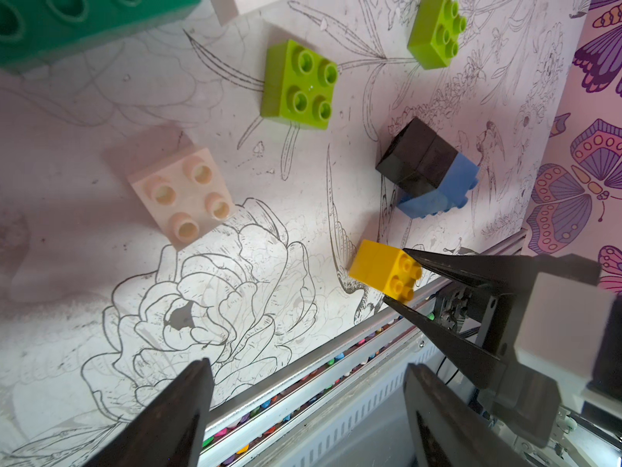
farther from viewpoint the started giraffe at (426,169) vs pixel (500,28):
pixel (500,28)
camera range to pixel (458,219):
335 millimeters
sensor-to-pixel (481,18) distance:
241 millimeters
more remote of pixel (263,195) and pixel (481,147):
pixel (481,147)
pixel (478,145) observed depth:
314 millimeters
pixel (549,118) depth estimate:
463 millimeters
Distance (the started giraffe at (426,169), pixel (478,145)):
191 millimeters
